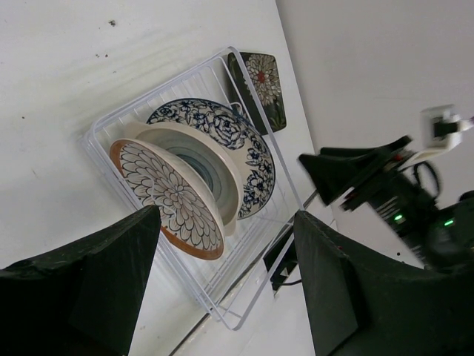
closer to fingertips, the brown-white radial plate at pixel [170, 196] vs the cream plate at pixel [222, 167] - The cream plate
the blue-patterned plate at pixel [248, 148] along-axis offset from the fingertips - 21.8 centimeters
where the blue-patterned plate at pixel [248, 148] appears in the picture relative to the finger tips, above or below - Above
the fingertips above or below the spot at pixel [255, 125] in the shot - Below
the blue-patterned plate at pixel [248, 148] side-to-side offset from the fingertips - Right 2.0 centimeters
